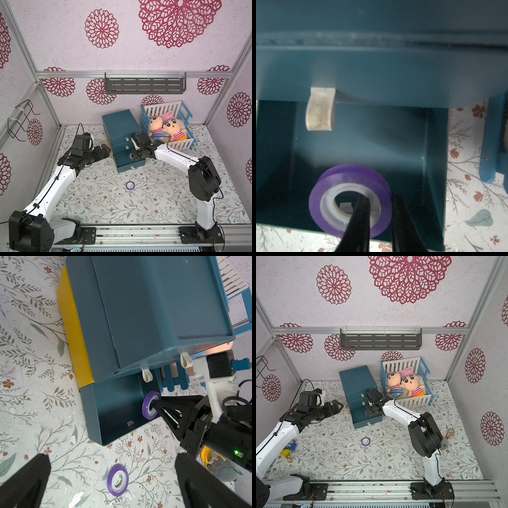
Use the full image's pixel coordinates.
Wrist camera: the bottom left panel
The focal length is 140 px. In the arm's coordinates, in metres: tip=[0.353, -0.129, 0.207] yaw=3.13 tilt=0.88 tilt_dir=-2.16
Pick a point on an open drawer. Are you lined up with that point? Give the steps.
Open drawer: pixel (116, 408)
Where the gripper would land if lowered straight down: (55, 433)
Error right in the image ≈ 0.130 m
Error up in the image ≈ 0.047 m
Image right, in the arm's axes = (cos(yaw), sin(yaw)) = (cos(3.13), sin(3.13)) = (-1.000, 0.012)
Image up, in the arm's axes = (-sin(yaw), cos(yaw)) = (-0.012, -1.000)
Move = error right × image right + error up × image up = 0.130 × (-1.000, 0.012) + 0.047 × (-0.012, -1.000) = (-0.131, -0.045) m
Goal = tip + move = (0.353, -0.129) + (-0.131, -0.045) = (0.222, -0.174) m
Length of the move = √((-0.131)² + (-0.045)²) = 0.139 m
Lined up (within 0.02 m)? 0.139 ≥ 0.02, so no
